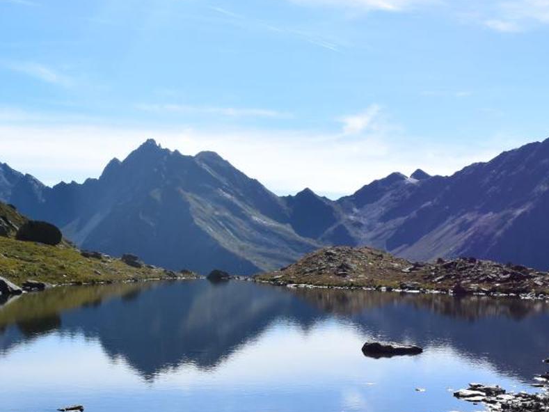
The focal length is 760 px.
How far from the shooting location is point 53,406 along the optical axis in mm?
40008

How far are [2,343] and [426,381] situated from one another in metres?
35.2

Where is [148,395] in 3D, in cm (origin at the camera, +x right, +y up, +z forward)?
(-772, -1165, 4492)

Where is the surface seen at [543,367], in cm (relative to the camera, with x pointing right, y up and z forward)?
(2037, -1244, 5840)

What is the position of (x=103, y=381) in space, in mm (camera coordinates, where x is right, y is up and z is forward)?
(-11440, -11770, 48877)

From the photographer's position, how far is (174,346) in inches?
2731

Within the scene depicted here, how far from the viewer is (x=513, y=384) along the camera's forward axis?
50.9m

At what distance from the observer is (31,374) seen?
49.9 metres

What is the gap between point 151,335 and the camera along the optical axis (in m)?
77.0

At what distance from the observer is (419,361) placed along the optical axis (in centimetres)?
6206

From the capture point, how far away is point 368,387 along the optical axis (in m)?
49.8

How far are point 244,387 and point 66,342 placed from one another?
23.9 meters

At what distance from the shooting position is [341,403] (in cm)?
4480

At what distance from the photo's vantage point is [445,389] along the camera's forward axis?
49272 millimetres
